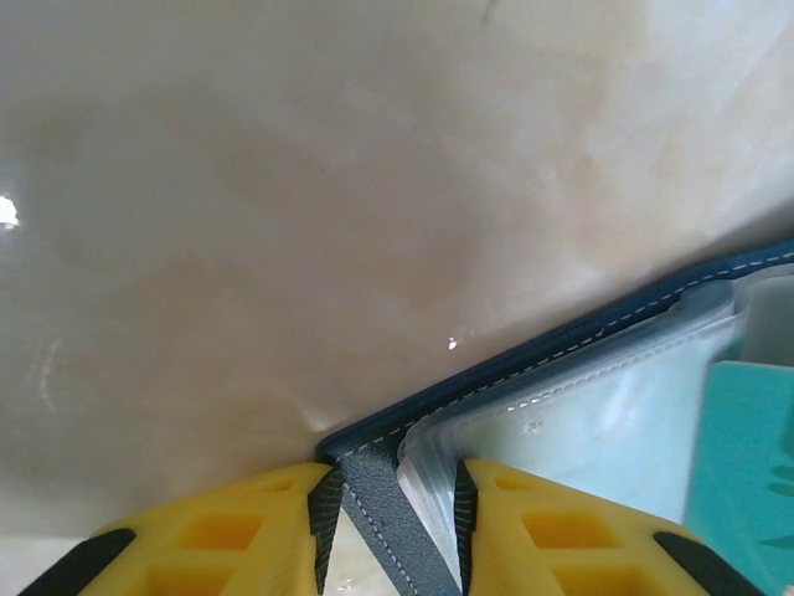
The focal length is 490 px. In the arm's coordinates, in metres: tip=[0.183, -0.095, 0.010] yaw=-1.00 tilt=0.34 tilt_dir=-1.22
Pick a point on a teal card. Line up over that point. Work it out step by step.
Teal card: pixel (740, 508)
Where the gripper would land: (393, 480)
Offset right in the picture ≈ 0.077 m
Offset up in the picture ≈ -0.017 m
Picture right, in the arm's axes = (cos(yaw), sin(yaw)) = (cos(-1.00), sin(-1.00)) = (0.540, -0.841)
Picture up, in the arm's axes = (-sin(yaw), cos(yaw)) = (0.841, 0.540)
Move = offset right · picture right + offset up · picture up = 0.077 · (0.540, -0.841) + (-0.017) · (0.841, 0.540) = (0.027, -0.074) m
New position = tip + move = (0.183, -0.095) + (0.027, -0.074) = (0.210, -0.169) m
Length of the move = √(0.027² + (-0.074)²) = 0.079 m
Lined up before the move (within 0.02 m)? 0.079 ≥ 0.02, so no
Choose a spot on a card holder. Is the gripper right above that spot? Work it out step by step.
Card holder: pixel (602, 391)
Where the gripper would land: (393, 480)
Offset right in the picture ≈ 0.038 m
Offset up in the picture ≈ 0.017 m
Picture right, in the arm's axes = (cos(yaw), sin(yaw)) = (cos(-1.00), sin(-1.00)) = (0.540, -0.841)
Picture up, in the arm's axes = (-sin(yaw), cos(yaw)) = (0.841, 0.540)
Move = offset right · picture right + offset up · picture up = 0.038 · (0.540, -0.841) + 0.017 · (0.841, 0.540) = (0.035, -0.023) m
New position = tip + move = (0.183, -0.095) + (0.035, -0.023) = (0.218, -0.118) m
Length of the move = √(0.035² + (-0.023)²) = 0.042 m
Lined up (within 0.02 m)? 0.042 ≥ 0.02, so no
